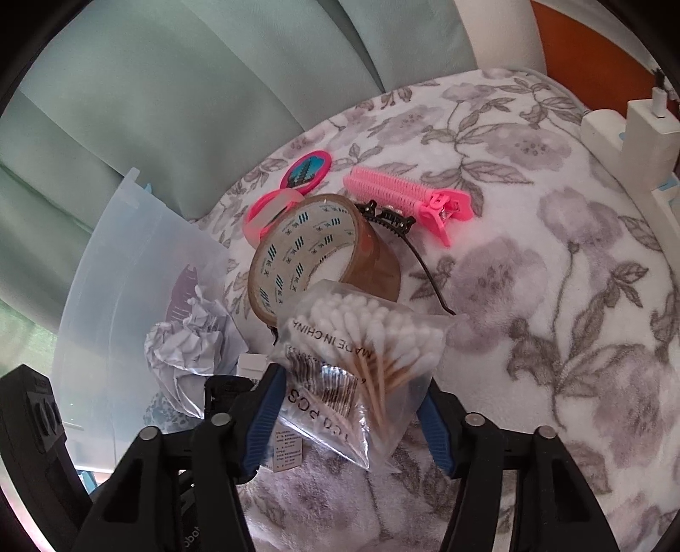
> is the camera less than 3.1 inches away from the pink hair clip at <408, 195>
No
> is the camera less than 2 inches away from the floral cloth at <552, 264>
No
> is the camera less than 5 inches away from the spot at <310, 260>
No
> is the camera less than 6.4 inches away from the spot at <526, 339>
Yes
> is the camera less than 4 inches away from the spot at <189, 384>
No
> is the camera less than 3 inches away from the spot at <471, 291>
No
